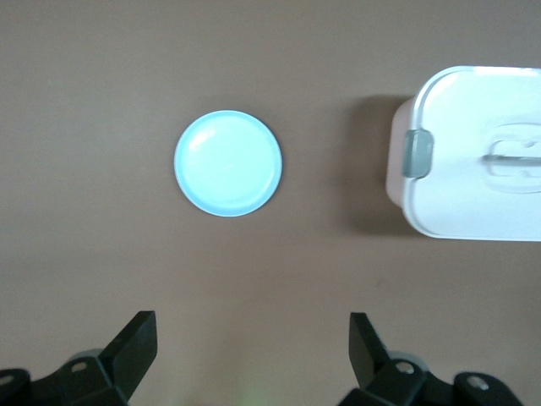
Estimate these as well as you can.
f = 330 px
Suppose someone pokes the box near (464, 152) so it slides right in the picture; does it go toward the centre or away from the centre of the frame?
away from the centre

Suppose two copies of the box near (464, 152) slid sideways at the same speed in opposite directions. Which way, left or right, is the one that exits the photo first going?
right

